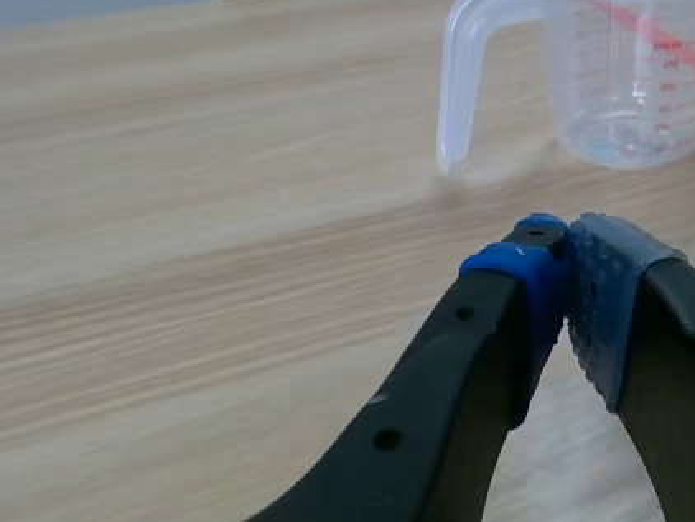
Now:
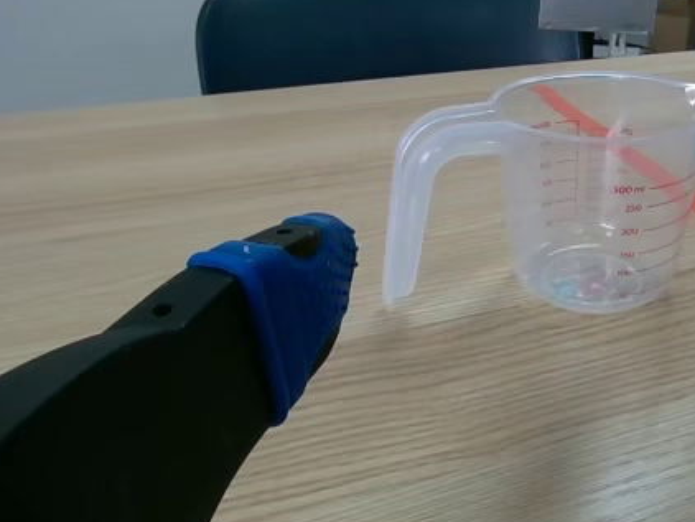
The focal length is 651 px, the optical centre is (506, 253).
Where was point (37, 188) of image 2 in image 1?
[87, 90]
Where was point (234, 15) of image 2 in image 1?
out of view
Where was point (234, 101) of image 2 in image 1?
[256, 0]
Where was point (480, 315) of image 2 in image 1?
[528, 176]
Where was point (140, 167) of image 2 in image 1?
[180, 66]
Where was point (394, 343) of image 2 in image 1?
[454, 202]
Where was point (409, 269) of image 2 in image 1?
[462, 135]
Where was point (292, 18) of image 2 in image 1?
out of view
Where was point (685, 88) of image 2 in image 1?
out of view
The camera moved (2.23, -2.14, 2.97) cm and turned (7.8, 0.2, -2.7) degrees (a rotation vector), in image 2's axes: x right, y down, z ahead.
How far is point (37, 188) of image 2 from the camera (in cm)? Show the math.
Same point in image 1: (87, 90)
Lens distortion: too large to triangulate
Estimated depth ~ 40.4 cm
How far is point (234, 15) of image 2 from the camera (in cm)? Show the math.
Same point in image 1: out of view, so can't triangulate
Estimated depth ~ 66.8 cm
